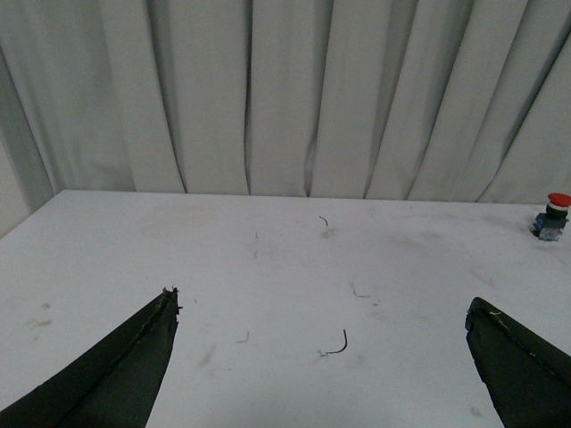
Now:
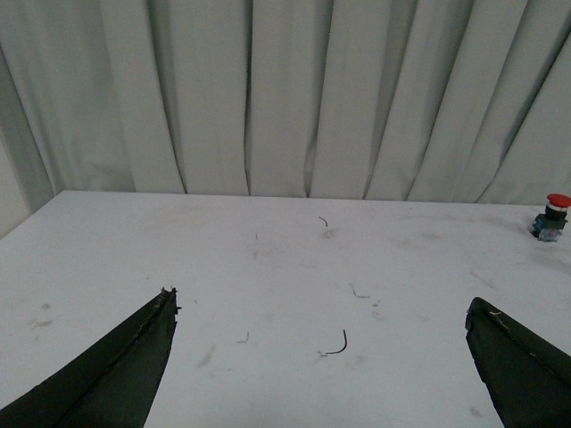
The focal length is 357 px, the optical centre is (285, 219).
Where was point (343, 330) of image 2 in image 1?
[344, 329]
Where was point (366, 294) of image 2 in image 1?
[366, 294]
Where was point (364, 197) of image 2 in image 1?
[364, 196]
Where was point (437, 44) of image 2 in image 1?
[438, 42]
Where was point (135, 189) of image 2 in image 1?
[135, 188]
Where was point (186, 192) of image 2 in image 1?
[185, 191]
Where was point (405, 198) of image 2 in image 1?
[405, 197]
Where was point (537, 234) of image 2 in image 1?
[538, 234]
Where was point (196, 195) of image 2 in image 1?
[196, 195]
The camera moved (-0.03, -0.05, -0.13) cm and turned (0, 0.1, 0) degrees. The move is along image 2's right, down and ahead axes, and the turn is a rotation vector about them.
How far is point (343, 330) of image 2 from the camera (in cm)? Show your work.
Same point in image 1: (344, 329)
Lens distortion: small
Corrected for the turn = (344, 329) rotated by (0, -0.1, 0) degrees = (343, 329)
Shift in y = 329 − 330 = -1 px, too small to triangulate
Depth ≈ 42.3 cm
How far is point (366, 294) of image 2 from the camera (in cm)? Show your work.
Same point in image 1: (366, 294)
Lens distortion: small
Corrected for the turn = (366, 294) rotated by (0, -0.1, 0) degrees = (365, 294)
Shift in x = 365 − 366 = -1 px, too small to triangulate
Depth ≈ 47.8 cm
